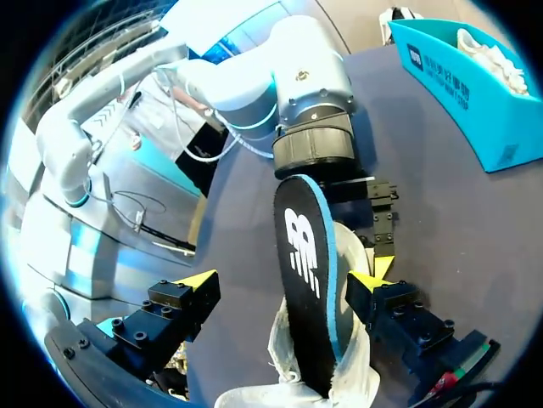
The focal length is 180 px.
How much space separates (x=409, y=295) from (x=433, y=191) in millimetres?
193

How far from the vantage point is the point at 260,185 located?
383mm

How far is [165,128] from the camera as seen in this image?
3.141ft

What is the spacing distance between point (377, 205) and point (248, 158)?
38.6 cm

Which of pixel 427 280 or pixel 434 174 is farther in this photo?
pixel 434 174

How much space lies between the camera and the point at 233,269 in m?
0.328

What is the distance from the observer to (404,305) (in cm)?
5.9

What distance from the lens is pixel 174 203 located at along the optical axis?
2.067 meters

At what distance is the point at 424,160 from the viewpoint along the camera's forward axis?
0.196 metres

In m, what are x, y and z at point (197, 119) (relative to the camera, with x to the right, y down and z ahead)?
(-0.640, -0.664, 1.094)

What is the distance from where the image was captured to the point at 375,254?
0.508ft

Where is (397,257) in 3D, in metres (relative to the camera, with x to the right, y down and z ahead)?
(0.138, 0.058, 0.179)

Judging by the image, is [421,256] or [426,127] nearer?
[421,256]

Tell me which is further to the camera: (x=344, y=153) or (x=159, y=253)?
(x=159, y=253)

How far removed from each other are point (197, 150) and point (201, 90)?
100.7cm

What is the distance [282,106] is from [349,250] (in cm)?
16.5

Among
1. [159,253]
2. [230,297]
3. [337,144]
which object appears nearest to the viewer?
[337,144]

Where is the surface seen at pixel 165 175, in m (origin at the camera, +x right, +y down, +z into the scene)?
(-1.563, -0.442, 1.953)

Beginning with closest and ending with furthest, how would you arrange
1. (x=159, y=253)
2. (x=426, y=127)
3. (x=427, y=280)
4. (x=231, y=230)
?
(x=427, y=280) < (x=426, y=127) < (x=231, y=230) < (x=159, y=253)

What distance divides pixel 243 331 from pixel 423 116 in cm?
49.9

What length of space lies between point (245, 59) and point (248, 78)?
1.65 inches

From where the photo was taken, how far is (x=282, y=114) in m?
0.191

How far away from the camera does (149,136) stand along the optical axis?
3.026ft
